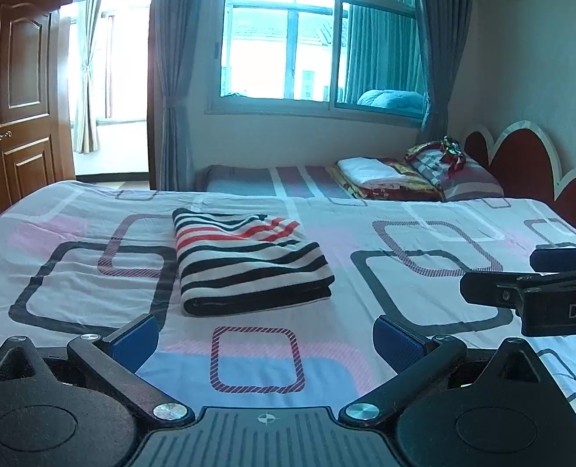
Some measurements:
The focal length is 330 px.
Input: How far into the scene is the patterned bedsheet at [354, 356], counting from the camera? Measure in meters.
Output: 0.40 m
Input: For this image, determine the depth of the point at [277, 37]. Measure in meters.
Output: 2.04 m
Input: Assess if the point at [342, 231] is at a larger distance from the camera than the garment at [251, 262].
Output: yes
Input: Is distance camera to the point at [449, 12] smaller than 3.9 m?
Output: yes
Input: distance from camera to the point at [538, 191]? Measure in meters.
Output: 1.62 m
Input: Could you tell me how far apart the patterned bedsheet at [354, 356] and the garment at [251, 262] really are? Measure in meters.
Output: 0.20 m
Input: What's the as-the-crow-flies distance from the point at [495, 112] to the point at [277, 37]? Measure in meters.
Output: 1.71 m
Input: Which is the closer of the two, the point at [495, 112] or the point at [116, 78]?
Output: the point at [495, 112]
